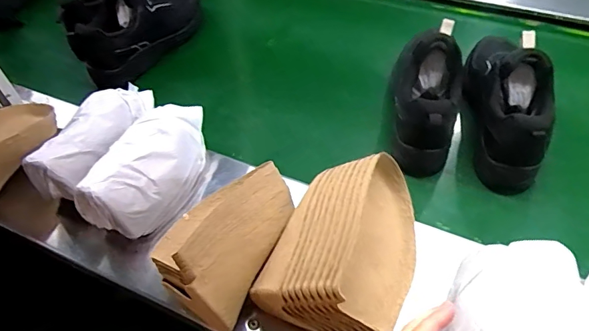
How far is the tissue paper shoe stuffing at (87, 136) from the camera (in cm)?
64.3
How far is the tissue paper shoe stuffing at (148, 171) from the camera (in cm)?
60.9
